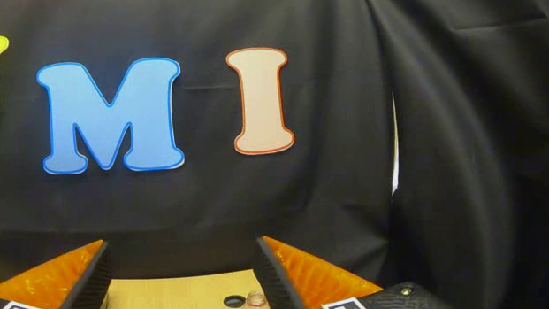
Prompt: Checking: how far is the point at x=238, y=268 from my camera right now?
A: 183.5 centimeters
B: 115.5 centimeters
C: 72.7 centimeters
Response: C: 72.7 centimeters

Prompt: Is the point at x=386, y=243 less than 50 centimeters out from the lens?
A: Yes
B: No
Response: B: No

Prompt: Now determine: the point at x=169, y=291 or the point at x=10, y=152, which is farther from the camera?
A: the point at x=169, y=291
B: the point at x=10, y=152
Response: A: the point at x=169, y=291

